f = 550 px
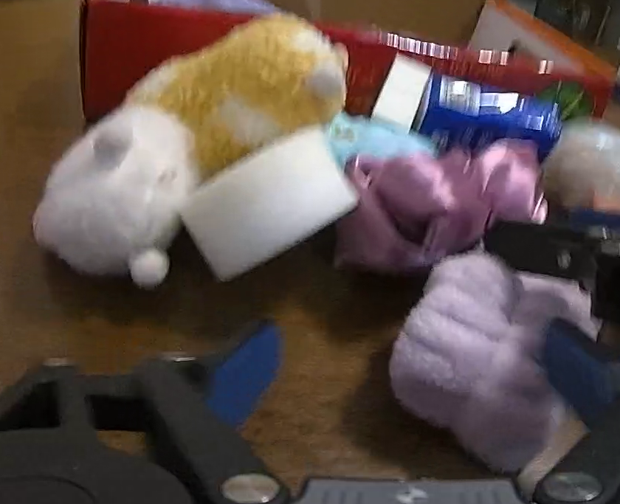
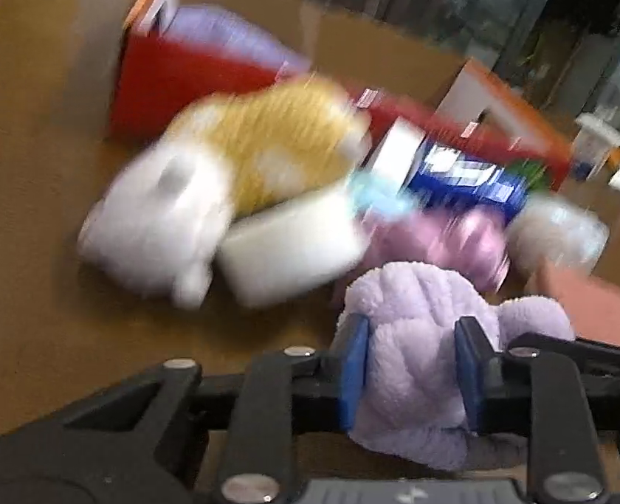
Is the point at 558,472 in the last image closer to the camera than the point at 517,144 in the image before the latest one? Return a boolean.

True

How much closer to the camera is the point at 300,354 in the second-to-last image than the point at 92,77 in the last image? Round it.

18 centimeters

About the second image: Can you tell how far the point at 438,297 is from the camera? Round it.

Approximately 15 centimeters

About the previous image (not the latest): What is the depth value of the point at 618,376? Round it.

Approximately 9 centimeters

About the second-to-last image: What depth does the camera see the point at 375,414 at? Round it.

Approximately 17 centimeters

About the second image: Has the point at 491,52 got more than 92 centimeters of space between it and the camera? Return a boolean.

True

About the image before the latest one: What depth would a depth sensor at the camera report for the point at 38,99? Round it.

Approximately 30 centimeters

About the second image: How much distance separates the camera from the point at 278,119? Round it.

Approximately 24 centimeters

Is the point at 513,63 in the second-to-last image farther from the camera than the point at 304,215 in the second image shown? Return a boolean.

True

